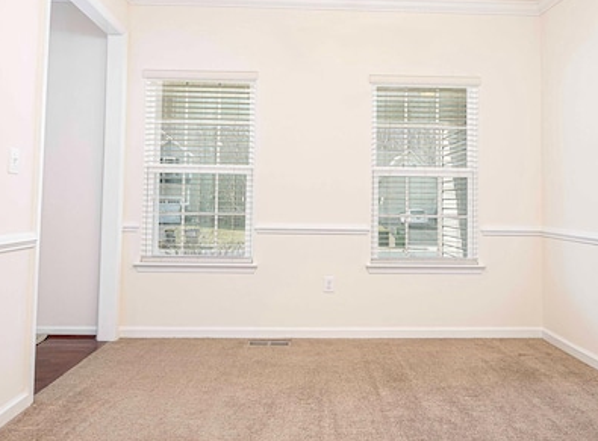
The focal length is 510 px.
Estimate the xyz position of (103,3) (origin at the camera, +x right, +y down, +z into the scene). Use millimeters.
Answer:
(-1325, -1478, 3446)

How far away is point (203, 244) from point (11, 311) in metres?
1.76

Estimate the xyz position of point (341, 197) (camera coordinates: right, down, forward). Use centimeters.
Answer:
(34, -19, 407)

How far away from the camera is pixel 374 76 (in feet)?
13.2

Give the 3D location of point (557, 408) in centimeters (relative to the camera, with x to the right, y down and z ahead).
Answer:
(135, 97, 269)

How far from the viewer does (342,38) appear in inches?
158

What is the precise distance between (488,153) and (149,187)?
2.74m

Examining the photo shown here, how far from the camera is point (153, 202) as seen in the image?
414 centimetres

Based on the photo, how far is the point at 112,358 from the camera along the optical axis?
11.7 ft

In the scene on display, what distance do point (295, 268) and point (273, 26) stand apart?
194 centimetres

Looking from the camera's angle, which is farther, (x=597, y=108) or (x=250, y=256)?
(x=250, y=256)

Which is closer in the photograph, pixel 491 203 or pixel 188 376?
pixel 188 376

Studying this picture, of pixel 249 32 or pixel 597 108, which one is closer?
pixel 597 108

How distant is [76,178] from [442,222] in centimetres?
298

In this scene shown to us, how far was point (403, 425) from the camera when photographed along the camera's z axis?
250cm

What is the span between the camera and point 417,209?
4.17 metres

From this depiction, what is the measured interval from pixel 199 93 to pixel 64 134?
1.13 meters

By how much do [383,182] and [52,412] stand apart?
2.72 m

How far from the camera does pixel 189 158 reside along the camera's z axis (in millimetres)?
4141

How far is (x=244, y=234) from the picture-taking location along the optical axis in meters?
4.16

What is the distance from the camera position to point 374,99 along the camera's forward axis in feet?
13.3
